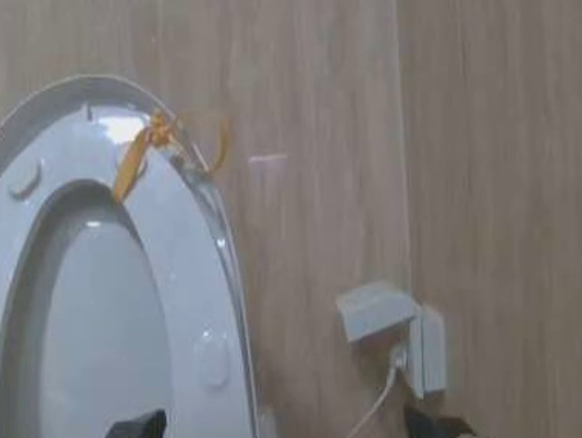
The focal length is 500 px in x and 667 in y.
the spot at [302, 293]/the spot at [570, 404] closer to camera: the spot at [570, 404]
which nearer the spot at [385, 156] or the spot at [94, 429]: the spot at [94, 429]
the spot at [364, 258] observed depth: 89 centimeters
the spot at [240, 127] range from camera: 89 centimeters
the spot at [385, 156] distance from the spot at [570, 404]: 47 centimeters
